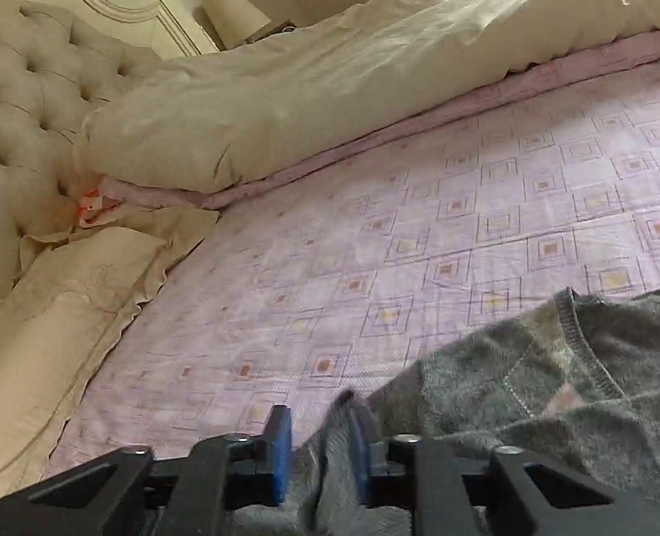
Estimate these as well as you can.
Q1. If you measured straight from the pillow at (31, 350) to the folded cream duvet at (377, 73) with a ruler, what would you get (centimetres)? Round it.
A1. 56 cm.

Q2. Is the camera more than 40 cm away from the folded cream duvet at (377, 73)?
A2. Yep.

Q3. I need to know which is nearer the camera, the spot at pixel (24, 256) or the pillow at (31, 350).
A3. The pillow at (31, 350).

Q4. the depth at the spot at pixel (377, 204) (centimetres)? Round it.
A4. 46 cm.

